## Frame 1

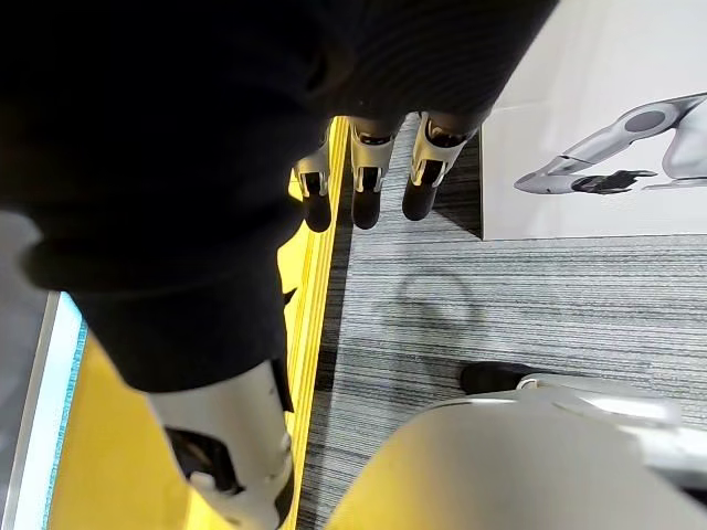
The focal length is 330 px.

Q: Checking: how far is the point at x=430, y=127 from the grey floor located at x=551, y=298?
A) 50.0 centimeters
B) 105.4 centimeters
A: A
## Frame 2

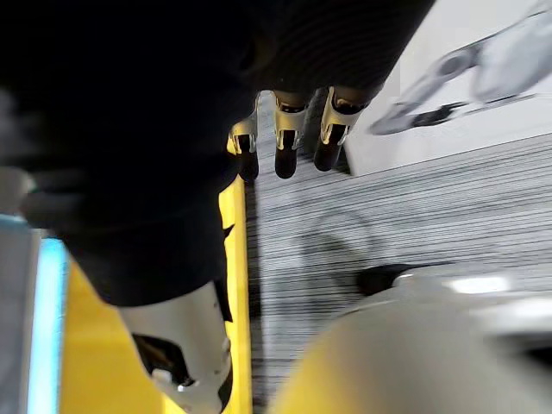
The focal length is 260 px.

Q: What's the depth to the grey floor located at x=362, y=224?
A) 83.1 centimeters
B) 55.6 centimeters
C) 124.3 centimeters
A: B
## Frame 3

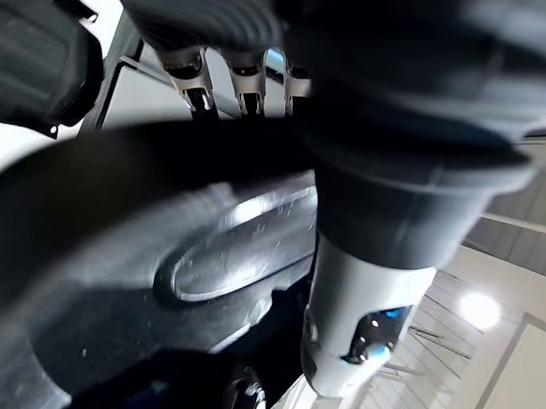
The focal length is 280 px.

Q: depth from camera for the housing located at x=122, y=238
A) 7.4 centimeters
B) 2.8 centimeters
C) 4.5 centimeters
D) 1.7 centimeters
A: A
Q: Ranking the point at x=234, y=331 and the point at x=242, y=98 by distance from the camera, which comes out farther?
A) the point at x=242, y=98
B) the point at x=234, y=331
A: A
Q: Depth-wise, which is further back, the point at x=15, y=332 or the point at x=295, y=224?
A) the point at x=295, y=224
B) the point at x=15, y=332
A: A
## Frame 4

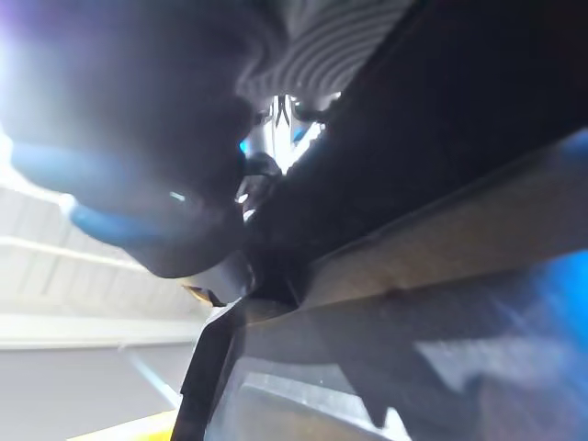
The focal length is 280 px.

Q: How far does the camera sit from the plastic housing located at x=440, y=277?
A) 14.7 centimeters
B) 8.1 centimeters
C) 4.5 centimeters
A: B
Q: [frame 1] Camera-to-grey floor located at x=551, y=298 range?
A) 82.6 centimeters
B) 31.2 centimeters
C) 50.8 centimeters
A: C
